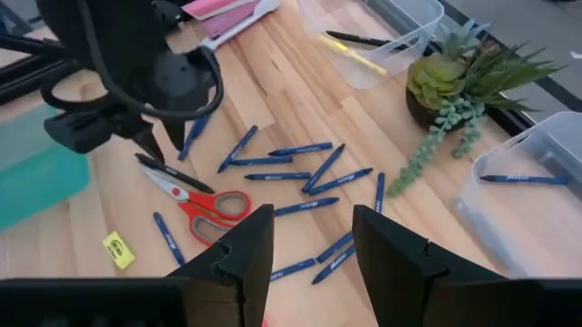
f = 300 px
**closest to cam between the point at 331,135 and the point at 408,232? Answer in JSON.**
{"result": "point at 408,232"}

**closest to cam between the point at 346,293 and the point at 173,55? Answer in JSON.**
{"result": "point at 173,55"}

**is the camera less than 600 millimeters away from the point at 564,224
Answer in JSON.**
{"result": true}

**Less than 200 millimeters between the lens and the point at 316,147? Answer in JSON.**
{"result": false}

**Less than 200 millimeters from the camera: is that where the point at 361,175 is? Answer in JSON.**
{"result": false}

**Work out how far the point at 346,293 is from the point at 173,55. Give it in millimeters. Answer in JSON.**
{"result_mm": 297}

